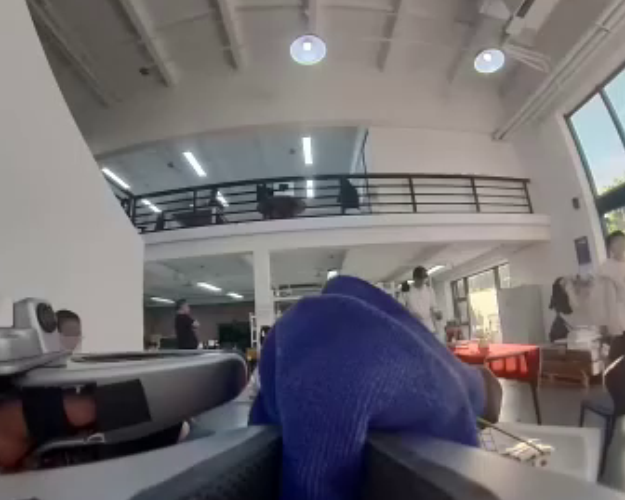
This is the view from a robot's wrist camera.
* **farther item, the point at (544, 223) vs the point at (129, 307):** The point at (544, 223).
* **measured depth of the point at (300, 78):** 5.35 meters.
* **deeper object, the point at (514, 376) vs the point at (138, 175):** The point at (138, 175).
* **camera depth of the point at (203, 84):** 5.35 meters.
